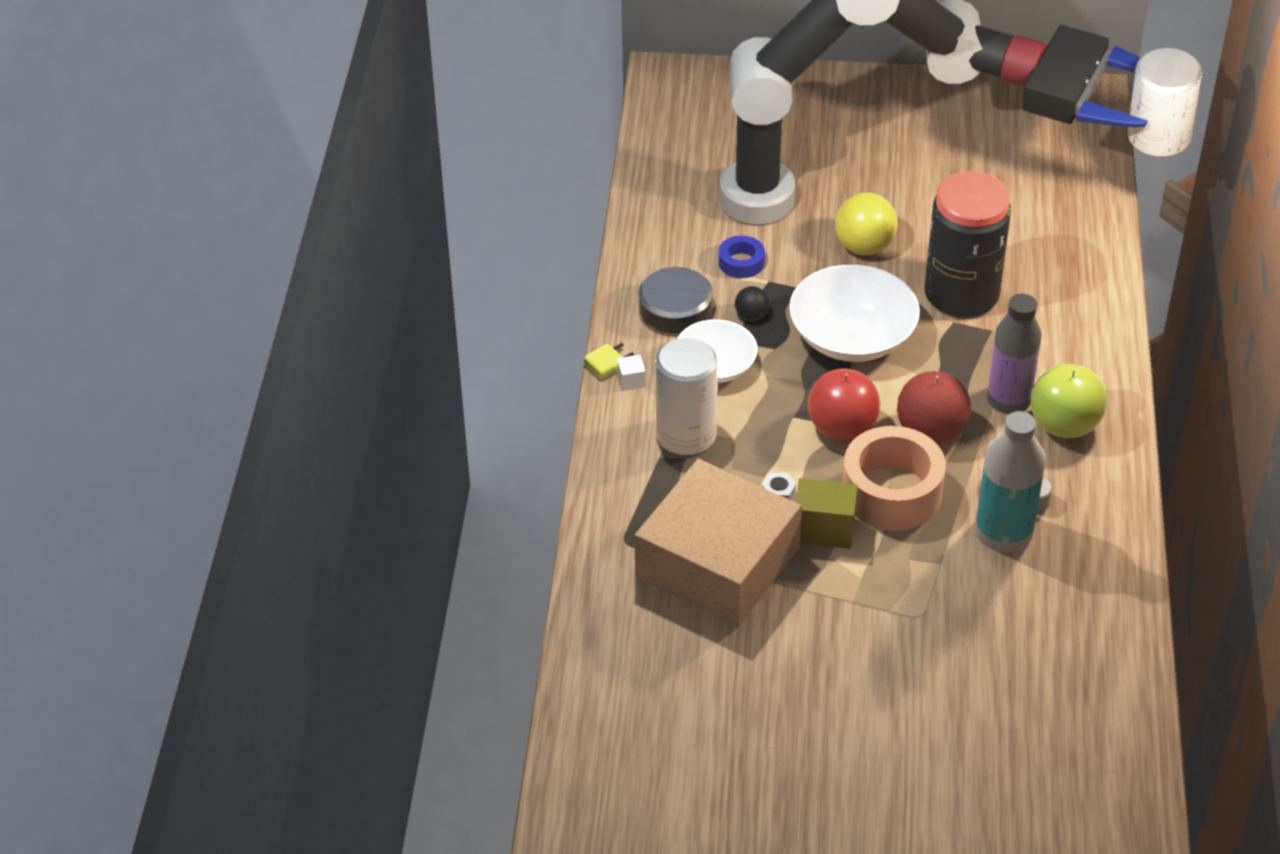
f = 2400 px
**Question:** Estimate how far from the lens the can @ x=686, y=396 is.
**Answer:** ~2.54 metres

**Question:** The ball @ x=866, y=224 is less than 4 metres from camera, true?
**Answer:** yes

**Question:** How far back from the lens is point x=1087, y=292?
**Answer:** ~2.78 metres

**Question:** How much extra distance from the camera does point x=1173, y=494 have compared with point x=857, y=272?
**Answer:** ~0.47 metres

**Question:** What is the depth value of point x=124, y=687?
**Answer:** ~3.51 metres

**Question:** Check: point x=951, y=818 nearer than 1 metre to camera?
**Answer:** no

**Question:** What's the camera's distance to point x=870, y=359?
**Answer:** ~2.68 metres

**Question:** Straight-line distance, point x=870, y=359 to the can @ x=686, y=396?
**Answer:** ~0.25 metres

